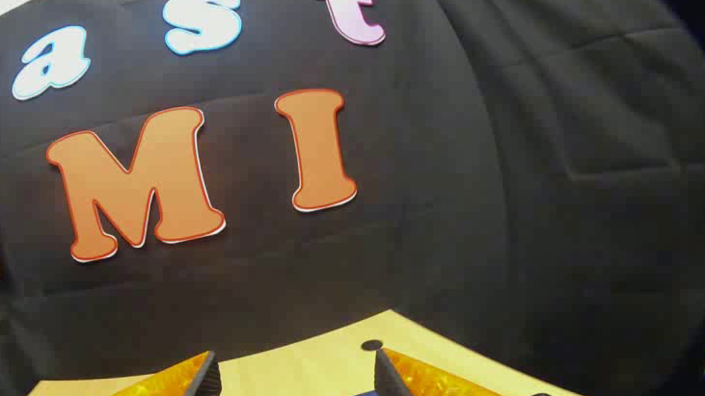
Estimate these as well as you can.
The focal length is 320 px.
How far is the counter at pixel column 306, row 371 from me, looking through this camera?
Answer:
0.536 m.
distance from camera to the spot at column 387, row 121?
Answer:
0.757 m.
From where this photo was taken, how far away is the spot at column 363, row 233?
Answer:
0.722 m.
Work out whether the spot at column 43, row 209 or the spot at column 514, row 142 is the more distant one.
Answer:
The spot at column 514, row 142.
